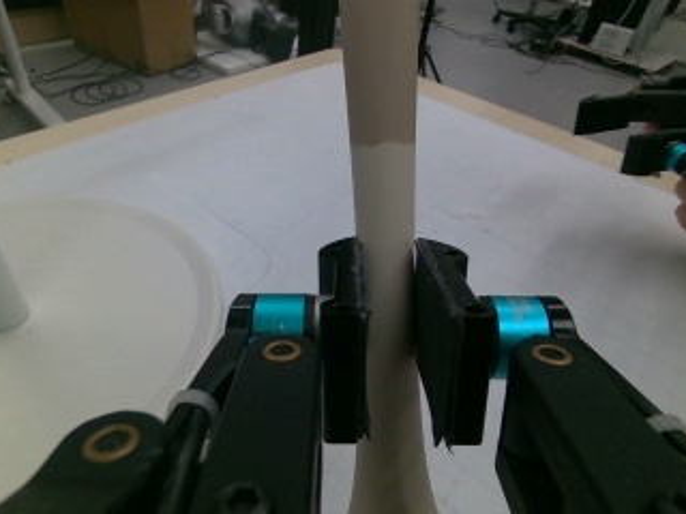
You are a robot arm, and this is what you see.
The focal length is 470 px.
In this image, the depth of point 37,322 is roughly 23.3 cm.
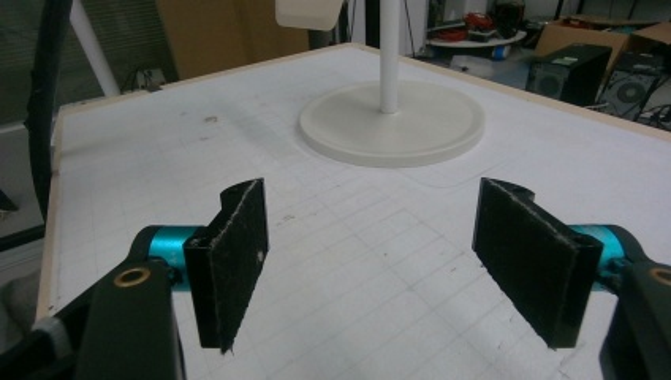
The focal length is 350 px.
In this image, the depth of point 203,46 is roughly 164.8 cm.
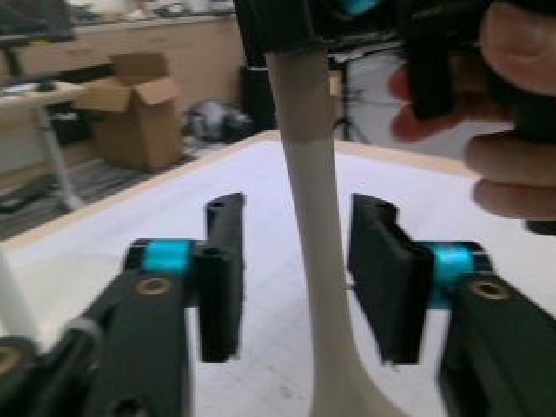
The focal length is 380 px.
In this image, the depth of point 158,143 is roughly 224.4 cm.
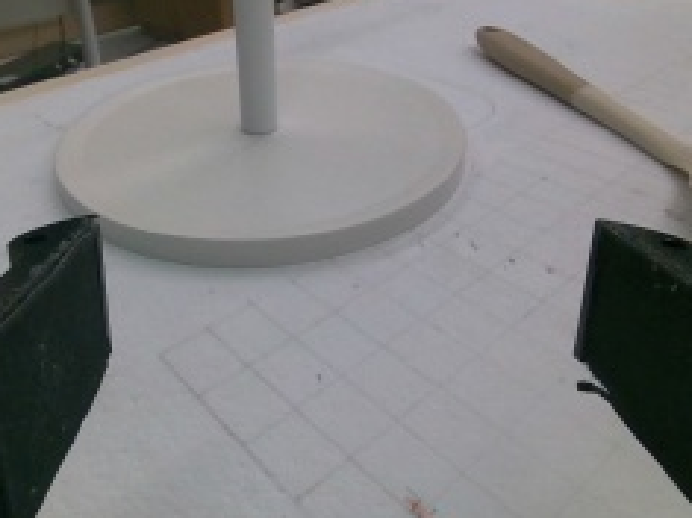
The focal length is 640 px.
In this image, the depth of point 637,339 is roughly 9.2 cm.
